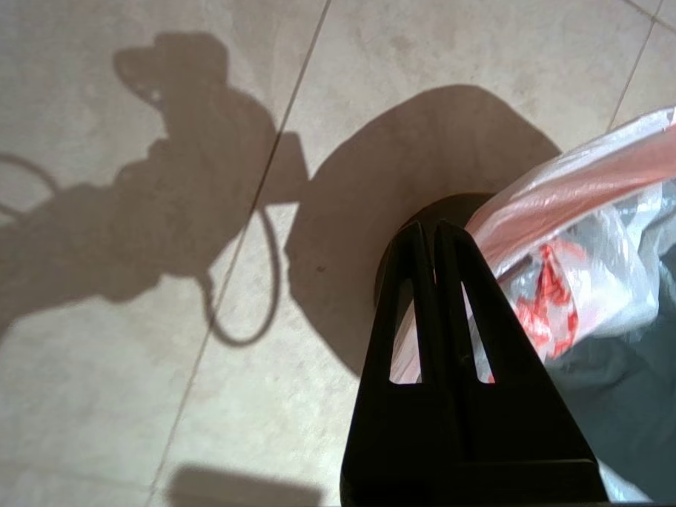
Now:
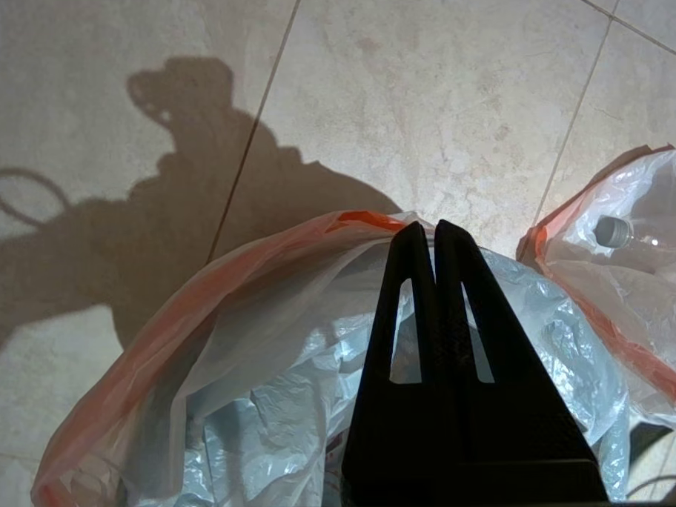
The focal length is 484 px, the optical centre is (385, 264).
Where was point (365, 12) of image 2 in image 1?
[400, 8]
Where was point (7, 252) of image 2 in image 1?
[21, 255]
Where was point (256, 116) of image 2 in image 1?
[284, 117]
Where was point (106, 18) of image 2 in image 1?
[128, 9]
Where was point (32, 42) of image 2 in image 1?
[50, 34]
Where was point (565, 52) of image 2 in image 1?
[605, 55]
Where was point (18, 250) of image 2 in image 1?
[33, 253]
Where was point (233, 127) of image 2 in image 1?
[260, 128]
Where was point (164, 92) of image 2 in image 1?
[188, 89]
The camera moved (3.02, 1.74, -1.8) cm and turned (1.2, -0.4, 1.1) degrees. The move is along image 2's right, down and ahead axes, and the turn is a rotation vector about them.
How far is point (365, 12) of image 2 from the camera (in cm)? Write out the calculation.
Match in image 1: (400, 8)
Lens distortion: small
Without the rotation = (400, 8) rotated by (-1.2, 0.4, -1.1) degrees = (398, 21)
Disparity in x = 398 - 365 = 33 px
Pixels from centre = 398 - 385 = 13 px
Depth = (focal length · move right - pixels from centre · move ahead) / disparity = (484 · 3.02 - 13 · (-1.8)) / 33 = (1461.68 - (-23.4)) / 33 = 1485.08 / 33 = 45.0 cm
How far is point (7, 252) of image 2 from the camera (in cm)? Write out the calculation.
Match in image 1: (21, 255)
Lens distortion: small
Without the rotation = (21, 255) rotated by (-1.2, 0.4, -1.1) degrees = (26, 272)
Disparity in y = 272 - 252 = 20 px
Pixels from centre = 272 - 264 = 8 px
Depth = (focal length · move down - pixels from centre · move ahead) / disparity = (484 · 1.74 - 8 · (-1.8)) / 20 = (842.16 - (-14.4)) / 20 = 856.56 / 20 = 42.8 cm
